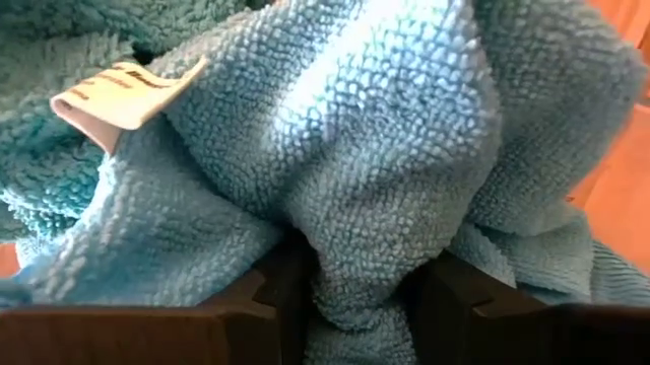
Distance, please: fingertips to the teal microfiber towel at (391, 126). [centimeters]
5.0 centimeters away.
